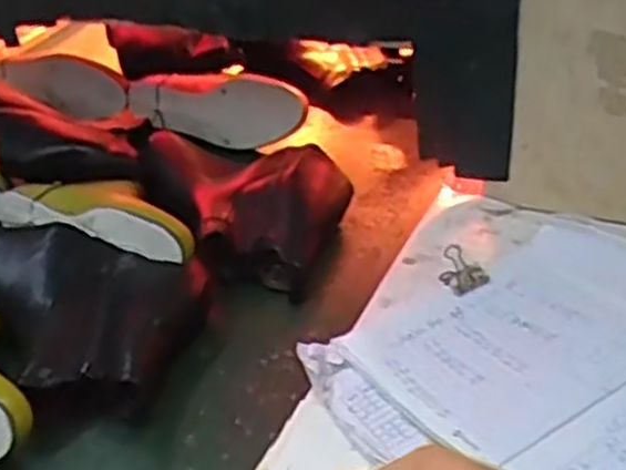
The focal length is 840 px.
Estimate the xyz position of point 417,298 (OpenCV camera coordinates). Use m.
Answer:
(0.085, 0.052, 0.682)

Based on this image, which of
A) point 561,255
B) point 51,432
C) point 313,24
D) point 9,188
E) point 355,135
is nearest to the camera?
point 51,432

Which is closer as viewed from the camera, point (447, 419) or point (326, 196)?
point (447, 419)

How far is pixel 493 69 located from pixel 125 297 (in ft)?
1.206

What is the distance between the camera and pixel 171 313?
71.9 cm

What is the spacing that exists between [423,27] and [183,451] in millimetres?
398

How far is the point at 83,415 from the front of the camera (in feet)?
2.100

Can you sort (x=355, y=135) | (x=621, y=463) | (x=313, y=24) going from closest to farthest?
(x=621, y=463) → (x=313, y=24) → (x=355, y=135)

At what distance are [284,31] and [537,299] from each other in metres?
0.359

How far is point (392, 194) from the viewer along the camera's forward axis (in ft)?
2.885

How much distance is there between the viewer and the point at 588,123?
0.705 metres

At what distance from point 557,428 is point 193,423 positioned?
0.265m

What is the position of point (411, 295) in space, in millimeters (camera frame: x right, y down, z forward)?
(81, 49, 687)

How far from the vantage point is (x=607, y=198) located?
74.3 centimetres

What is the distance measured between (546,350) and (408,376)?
0.103 metres

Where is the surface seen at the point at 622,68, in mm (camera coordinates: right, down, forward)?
(247, -133, 671)

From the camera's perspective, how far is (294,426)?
1.902 feet

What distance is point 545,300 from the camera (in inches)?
25.96

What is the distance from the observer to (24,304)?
2.364ft

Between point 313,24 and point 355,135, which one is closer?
point 313,24

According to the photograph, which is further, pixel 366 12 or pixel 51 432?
pixel 366 12

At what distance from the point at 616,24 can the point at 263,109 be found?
441 millimetres

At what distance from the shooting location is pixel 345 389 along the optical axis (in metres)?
0.601
